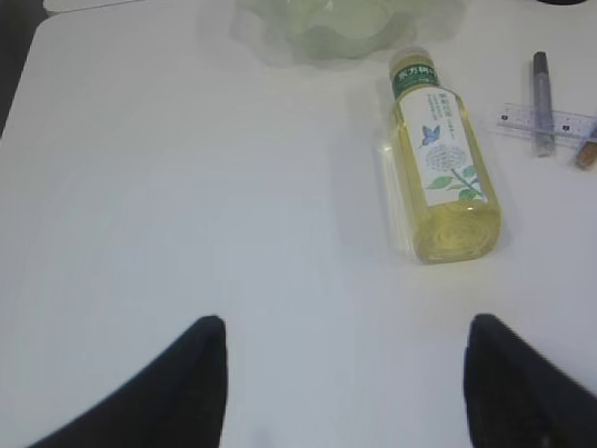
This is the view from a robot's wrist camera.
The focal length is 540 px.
Q: Any bottle in view? Return a boolean.
A: true
